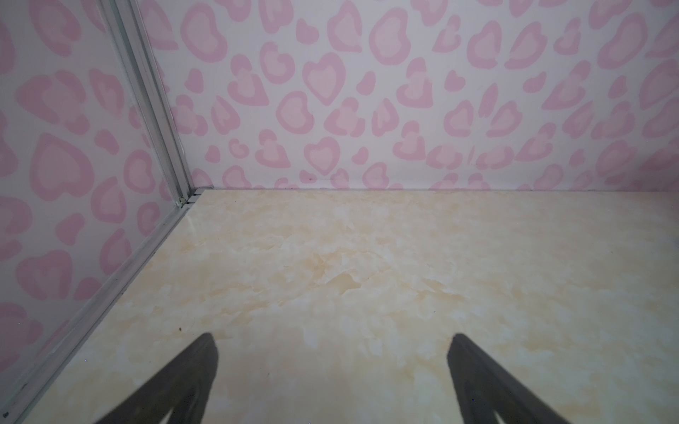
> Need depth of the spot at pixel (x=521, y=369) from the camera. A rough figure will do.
22 centimeters
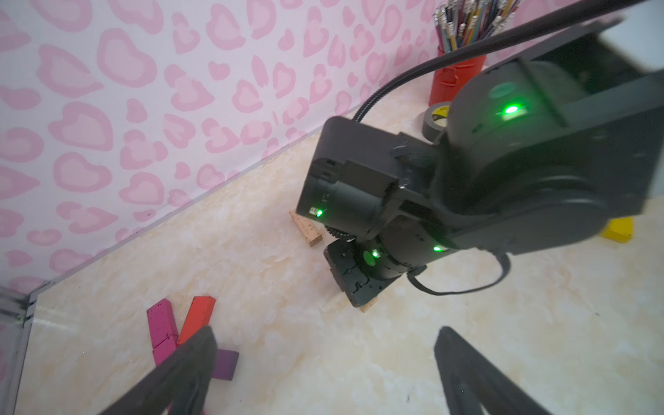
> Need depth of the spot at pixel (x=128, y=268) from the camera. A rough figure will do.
42 centimeters
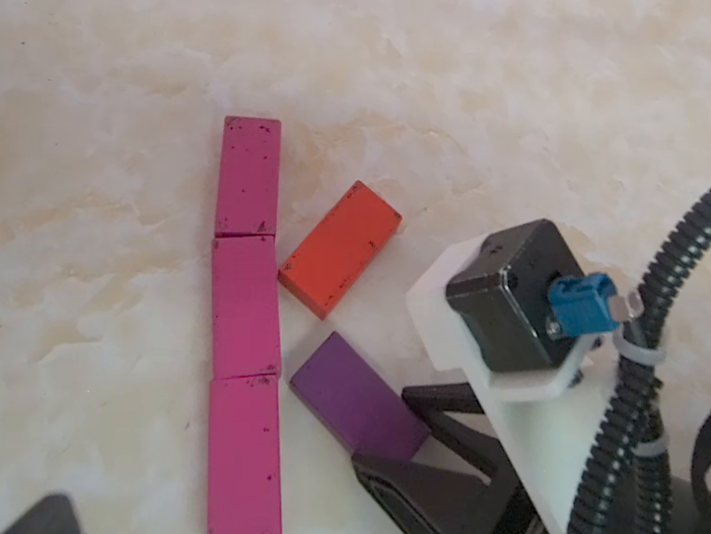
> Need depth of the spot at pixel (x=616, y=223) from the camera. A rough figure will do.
37 centimeters
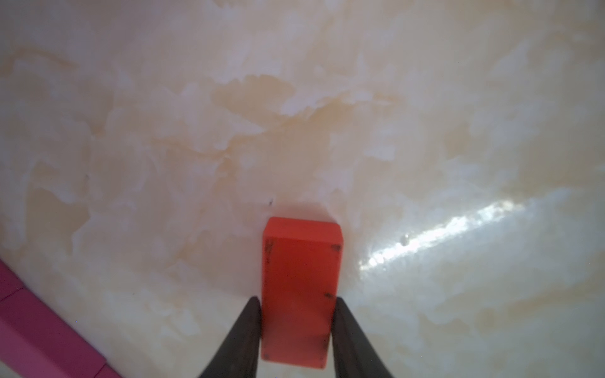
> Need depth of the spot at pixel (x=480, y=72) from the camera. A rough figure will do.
7 centimeters
